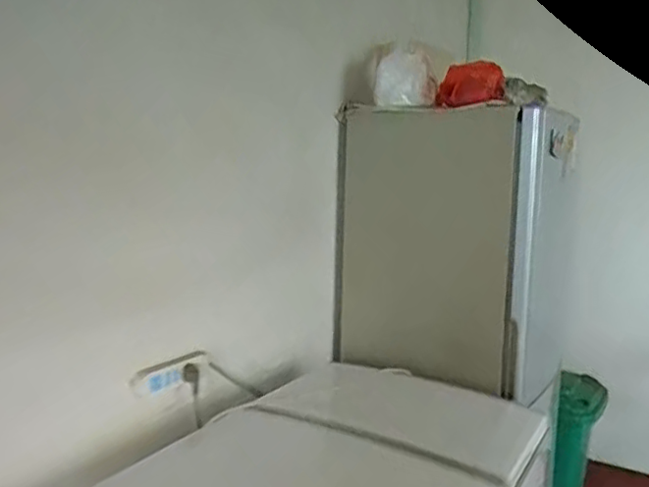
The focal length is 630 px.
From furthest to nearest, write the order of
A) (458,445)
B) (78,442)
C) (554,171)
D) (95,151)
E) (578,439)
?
(578,439), (554,171), (458,445), (78,442), (95,151)

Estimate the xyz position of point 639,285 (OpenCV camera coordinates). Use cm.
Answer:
(124.1, 16.4, 249.1)

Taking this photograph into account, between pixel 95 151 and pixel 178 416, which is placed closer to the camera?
pixel 95 151

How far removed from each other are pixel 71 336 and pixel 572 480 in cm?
190.9

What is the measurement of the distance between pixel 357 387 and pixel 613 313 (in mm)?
1453

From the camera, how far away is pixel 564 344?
2597 millimetres

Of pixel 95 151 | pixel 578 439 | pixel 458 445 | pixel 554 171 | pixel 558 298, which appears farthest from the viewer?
pixel 558 298

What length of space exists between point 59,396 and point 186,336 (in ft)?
1.02

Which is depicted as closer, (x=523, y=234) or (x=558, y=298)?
(x=523, y=234)

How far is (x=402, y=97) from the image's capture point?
1.75m

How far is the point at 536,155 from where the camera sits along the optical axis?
164.2 cm

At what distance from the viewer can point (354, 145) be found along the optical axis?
1.92m

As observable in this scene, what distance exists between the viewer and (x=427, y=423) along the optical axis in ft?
5.24

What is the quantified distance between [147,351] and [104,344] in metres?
0.13

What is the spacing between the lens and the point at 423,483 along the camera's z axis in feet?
4.11

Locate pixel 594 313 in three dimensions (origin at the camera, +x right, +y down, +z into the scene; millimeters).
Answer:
(1090, 283, 2552)

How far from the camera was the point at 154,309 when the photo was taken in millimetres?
1308

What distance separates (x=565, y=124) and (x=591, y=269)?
32.91 inches

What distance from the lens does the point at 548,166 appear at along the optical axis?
1.76 metres

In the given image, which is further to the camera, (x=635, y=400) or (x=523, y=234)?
(x=635, y=400)

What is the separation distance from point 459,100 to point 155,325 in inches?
37.76

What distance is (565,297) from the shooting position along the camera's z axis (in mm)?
2539

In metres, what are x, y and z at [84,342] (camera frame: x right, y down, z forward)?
(-0.448, 0.184, 1.183)
